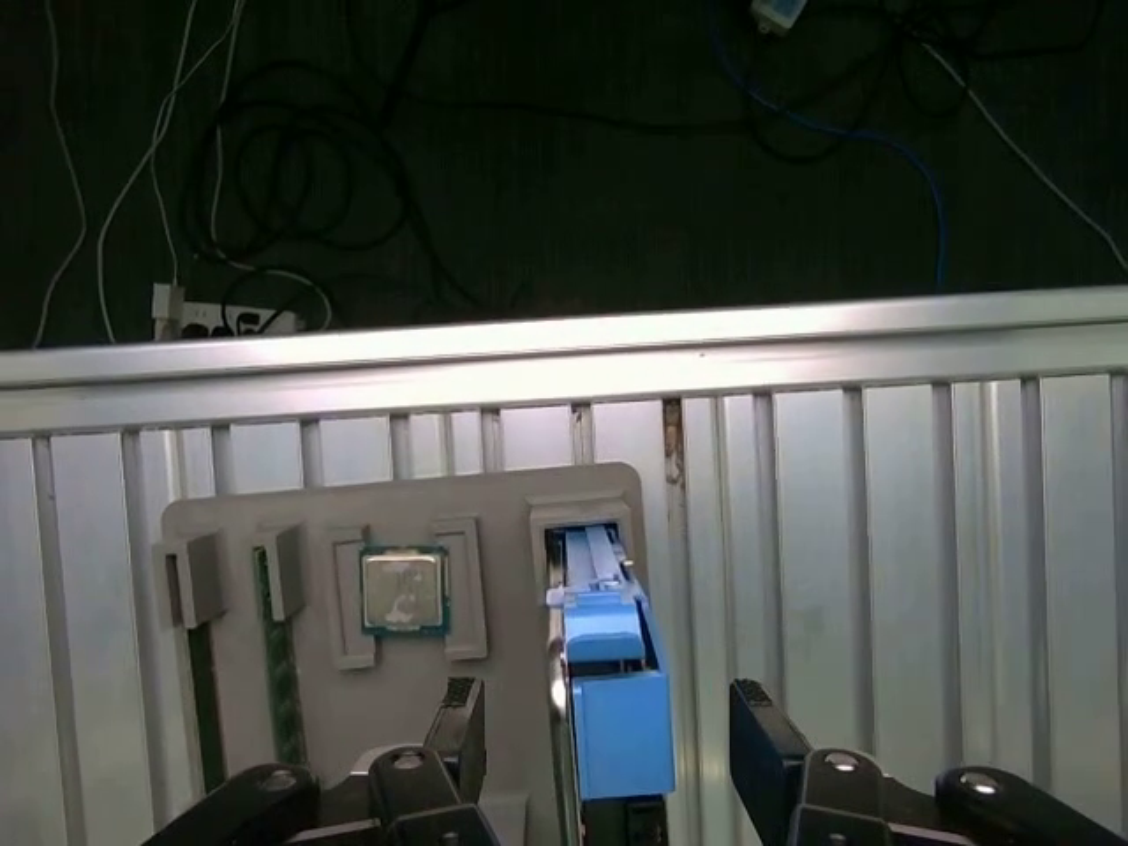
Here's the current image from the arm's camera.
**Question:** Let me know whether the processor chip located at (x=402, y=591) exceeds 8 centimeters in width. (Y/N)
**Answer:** N

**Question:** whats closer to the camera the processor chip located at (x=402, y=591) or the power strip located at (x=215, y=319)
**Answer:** the processor chip

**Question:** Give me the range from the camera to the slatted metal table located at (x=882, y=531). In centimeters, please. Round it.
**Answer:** 31 centimeters

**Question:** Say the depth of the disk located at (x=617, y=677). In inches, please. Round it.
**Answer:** 6 inches

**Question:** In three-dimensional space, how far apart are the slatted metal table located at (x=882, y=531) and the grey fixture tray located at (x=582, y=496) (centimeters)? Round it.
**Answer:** 14 centimeters

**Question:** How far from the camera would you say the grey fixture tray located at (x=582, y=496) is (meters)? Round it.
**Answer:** 0.30 meters

